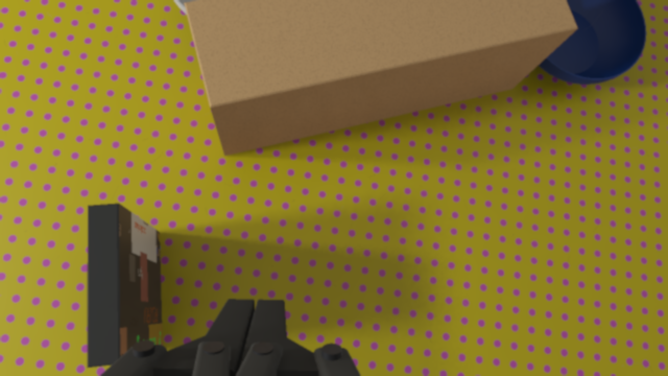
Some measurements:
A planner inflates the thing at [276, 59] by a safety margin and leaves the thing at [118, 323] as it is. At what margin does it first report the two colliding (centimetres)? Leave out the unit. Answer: 6.4
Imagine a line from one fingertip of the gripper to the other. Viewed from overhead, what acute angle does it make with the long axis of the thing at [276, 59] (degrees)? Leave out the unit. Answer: 17
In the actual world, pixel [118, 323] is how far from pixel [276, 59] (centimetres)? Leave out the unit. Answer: 15.0
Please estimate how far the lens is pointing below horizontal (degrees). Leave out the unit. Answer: 75
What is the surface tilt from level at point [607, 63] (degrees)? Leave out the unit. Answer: 44
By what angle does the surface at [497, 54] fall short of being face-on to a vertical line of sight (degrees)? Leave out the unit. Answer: 90
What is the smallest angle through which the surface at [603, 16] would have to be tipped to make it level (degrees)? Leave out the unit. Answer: 45
